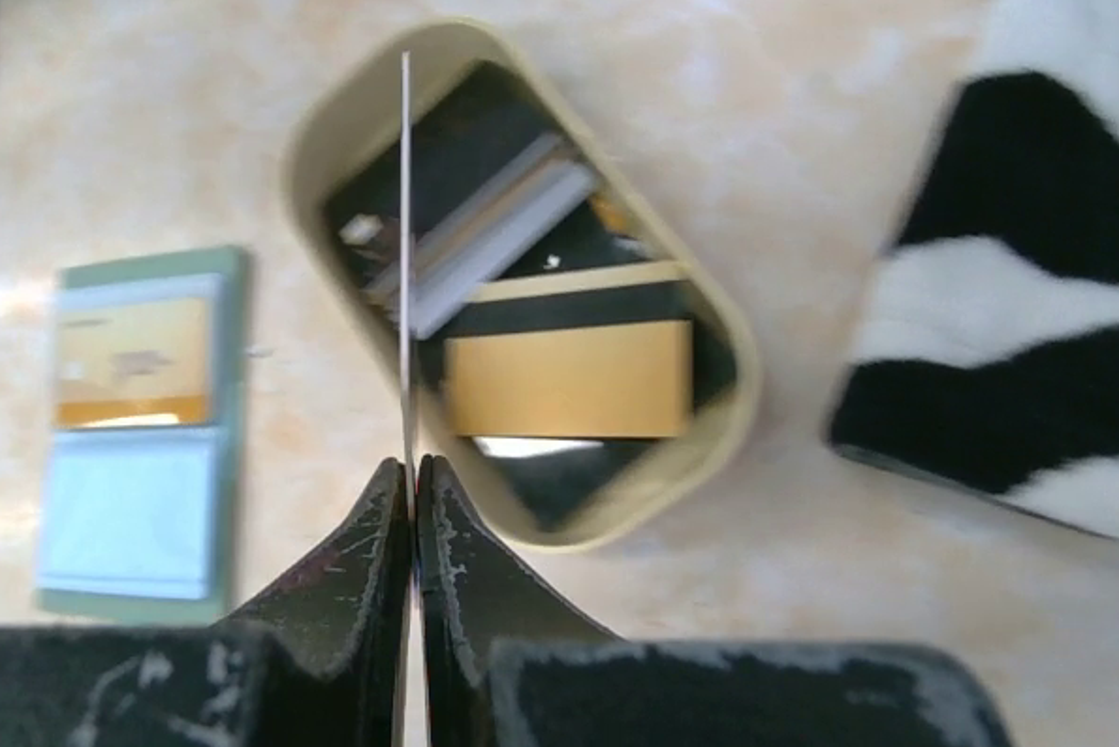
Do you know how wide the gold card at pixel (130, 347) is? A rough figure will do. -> 5 cm
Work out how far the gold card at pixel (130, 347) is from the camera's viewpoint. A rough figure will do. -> 36 cm
